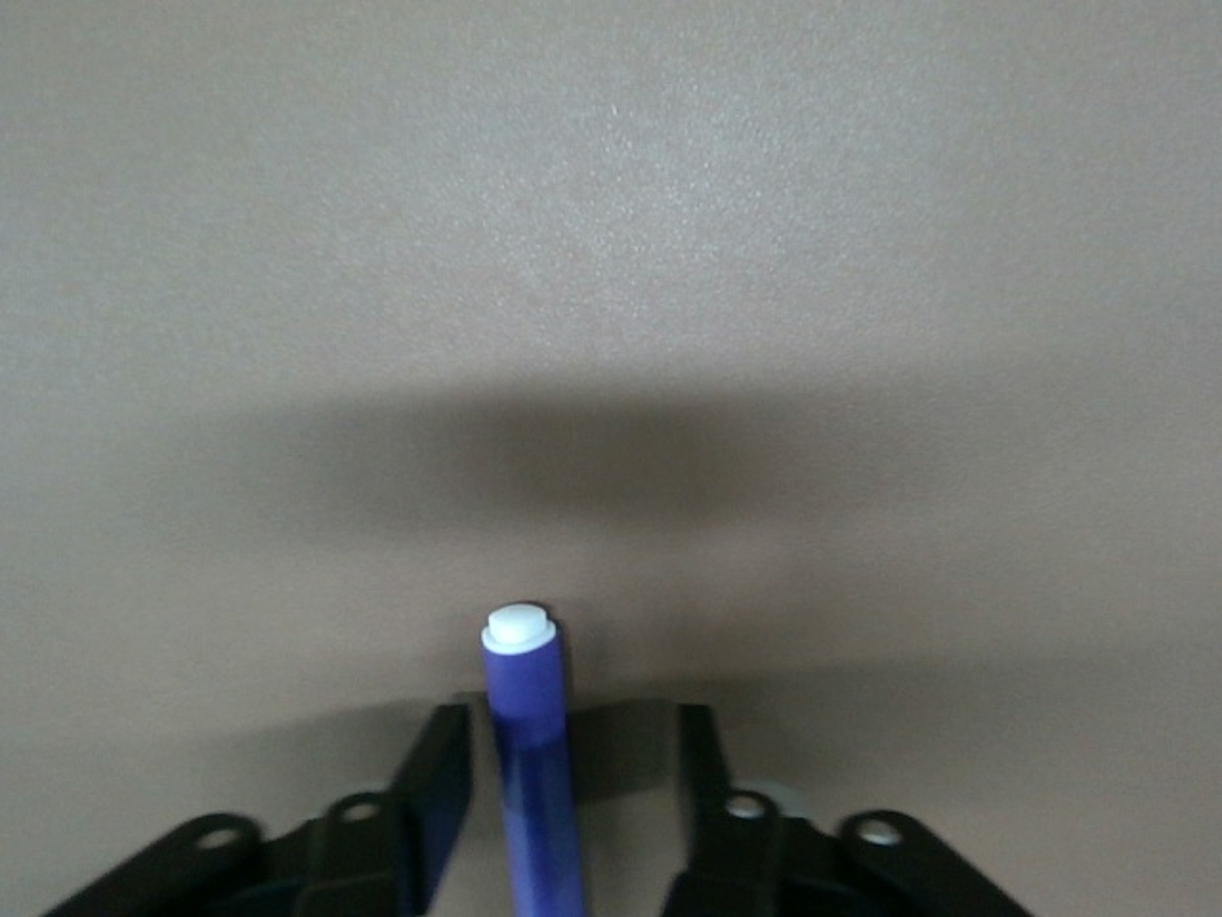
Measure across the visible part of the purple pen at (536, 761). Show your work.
True size ~ 1.3 cm
Edges: (501, 765), (568, 758)
Size in pixels = sqrt((568 - 501)**2 + (765 - 758)**2) = 67 px
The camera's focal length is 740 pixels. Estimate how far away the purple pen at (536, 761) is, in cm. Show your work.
Distance = focal length * true size / size in pixels = 740 * 1.3 / 67 = 14.4 cm
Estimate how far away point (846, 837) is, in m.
0.107
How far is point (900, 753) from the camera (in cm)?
15.4
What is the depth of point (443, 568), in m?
0.148
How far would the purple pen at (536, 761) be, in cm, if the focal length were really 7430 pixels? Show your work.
Distance = focal length * true size / size in pixels = 7430 * 1.3 / 67 = 144.2 cm
